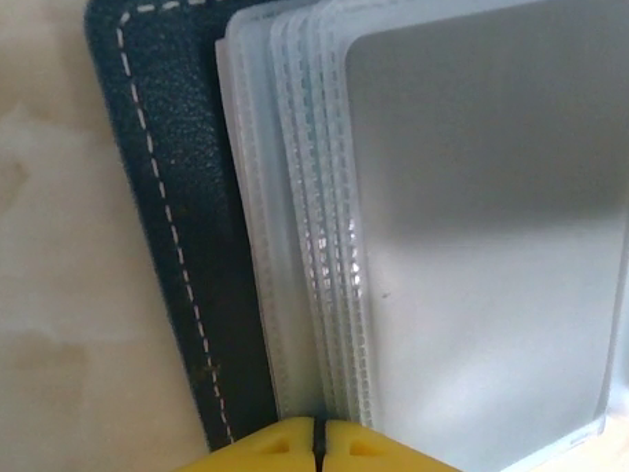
Query: What's the as-the-crow-flies distance from point (275, 381) to point (582, 248)? Use inches. No need to be exact.
Result: The distance is about 3 inches.
Query: Find the depth of point (563, 248). Use inches. No need to be exact.
Result: It's about 4 inches away.
Query: Depth to point (621, 398), please. Use inches. No need to be exact.
Result: The camera is 5 inches from point (621, 398).
